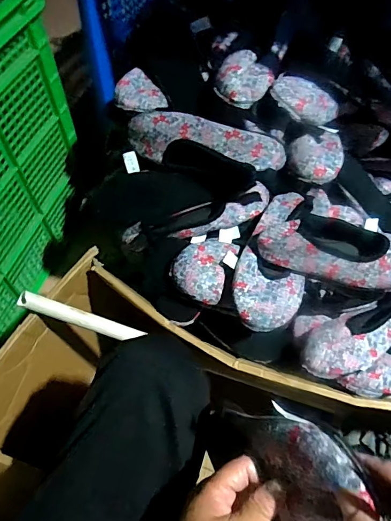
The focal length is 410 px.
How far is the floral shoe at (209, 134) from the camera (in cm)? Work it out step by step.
Opposite edges: (128, 131), (285, 152)
Real size across the line of sight: about 26.0 cm
Apparent size = sqrt((285 - 128)^2 + (152 - 131)^2) = 158 px
Distance from the camera = focal length * real size / apparent size = 410 * 26.0 / 158 = 67.5 cm
